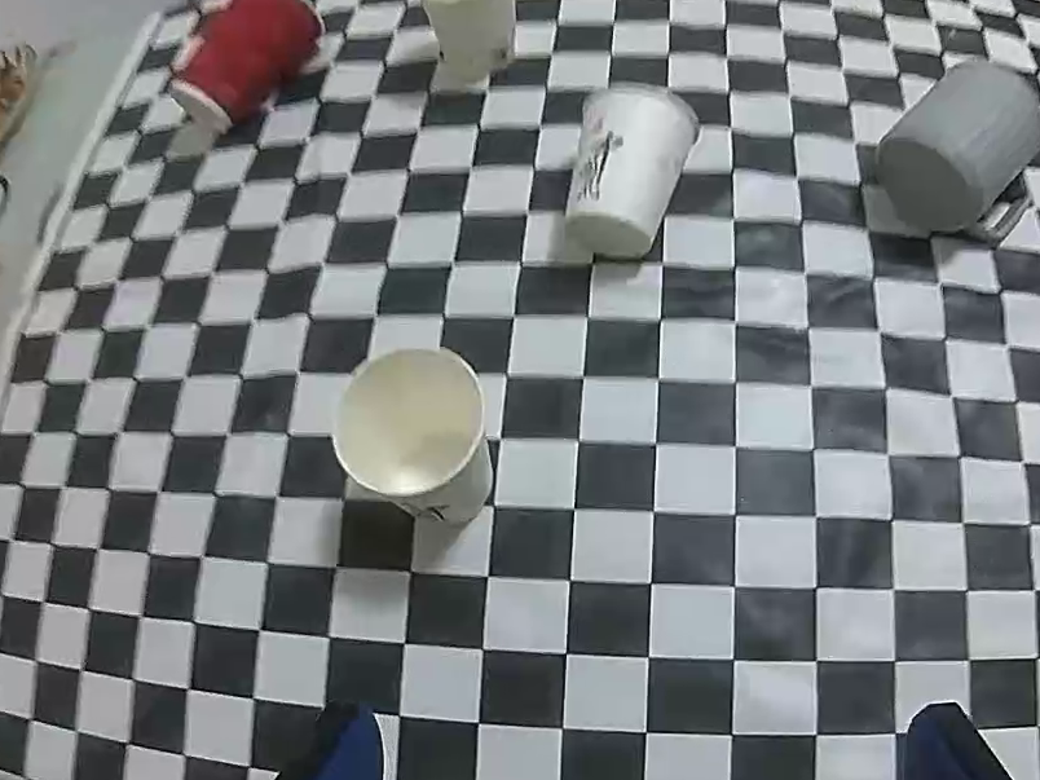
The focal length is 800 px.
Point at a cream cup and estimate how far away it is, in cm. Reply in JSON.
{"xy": [415, 450], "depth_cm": 37.6}
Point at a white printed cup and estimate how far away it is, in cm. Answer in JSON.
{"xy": [629, 173], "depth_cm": 44.2}
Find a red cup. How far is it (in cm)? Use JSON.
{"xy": [247, 54], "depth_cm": 48.8}
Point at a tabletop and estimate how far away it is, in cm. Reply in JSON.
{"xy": [776, 528], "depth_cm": 43.8}
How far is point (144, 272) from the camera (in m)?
0.49
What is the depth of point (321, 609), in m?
0.42
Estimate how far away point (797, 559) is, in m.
0.43
